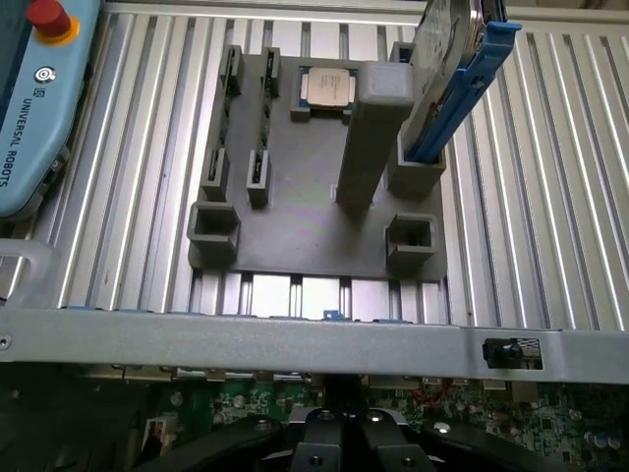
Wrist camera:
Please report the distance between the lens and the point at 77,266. approximately 30.2 centimetres
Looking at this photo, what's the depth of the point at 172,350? approximately 12.3 centimetres
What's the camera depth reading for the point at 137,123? approximately 35.2 centimetres
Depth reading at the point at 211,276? approximately 30.6 centimetres
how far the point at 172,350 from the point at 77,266 approximately 22.8 centimetres
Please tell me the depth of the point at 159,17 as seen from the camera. approximately 40.0 centimetres
